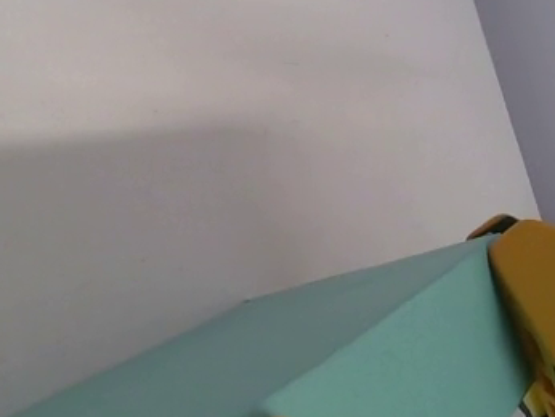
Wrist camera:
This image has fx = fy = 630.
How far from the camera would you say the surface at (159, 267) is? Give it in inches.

Approx. 8.1 inches

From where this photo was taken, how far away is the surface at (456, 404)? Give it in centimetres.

Approx. 14.5 centimetres

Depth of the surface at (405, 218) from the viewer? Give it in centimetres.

Approx. 35.2 centimetres

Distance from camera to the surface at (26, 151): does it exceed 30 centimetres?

No

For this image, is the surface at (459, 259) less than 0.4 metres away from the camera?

Yes

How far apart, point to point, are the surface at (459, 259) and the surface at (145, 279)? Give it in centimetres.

Approx. 9.4 centimetres

